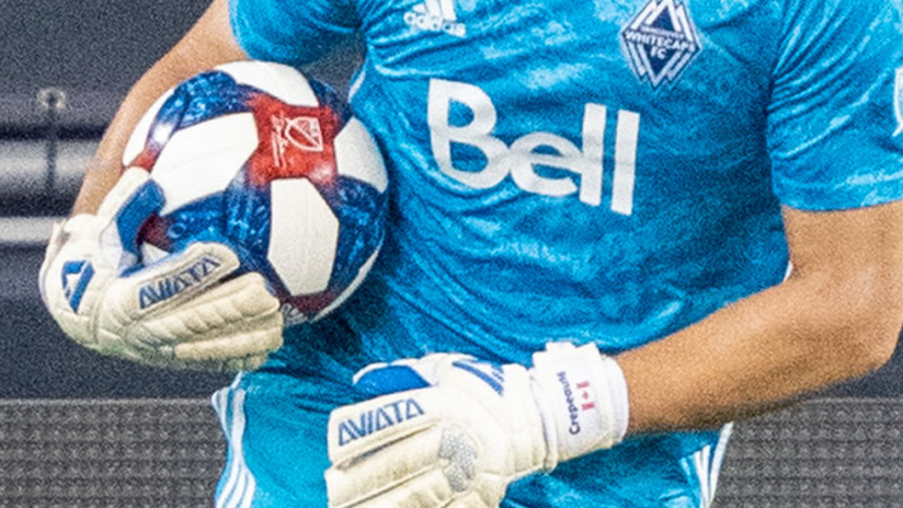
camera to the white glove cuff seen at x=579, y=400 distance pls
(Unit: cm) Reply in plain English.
The white glove cuff seen at x=579, y=400 is at a depth of 198.5cm.
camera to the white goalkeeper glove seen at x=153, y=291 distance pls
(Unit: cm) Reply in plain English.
The white goalkeeper glove seen at x=153, y=291 is at a depth of 212.0cm.
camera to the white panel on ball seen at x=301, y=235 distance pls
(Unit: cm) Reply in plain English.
The white panel on ball seen at x=301, y=235 is at a depth of 216.3cm.
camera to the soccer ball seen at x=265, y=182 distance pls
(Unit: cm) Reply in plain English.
The soccer ball seen at x=265, y=182 is at a depth of 215.4cm.
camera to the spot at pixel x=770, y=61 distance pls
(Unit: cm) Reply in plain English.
The spot at pixel x=770, y=61 is at a depth of 203.2cm.
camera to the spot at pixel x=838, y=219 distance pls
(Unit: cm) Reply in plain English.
The spot at pixel x=838, y=219 is at a depth of 202.6cm.
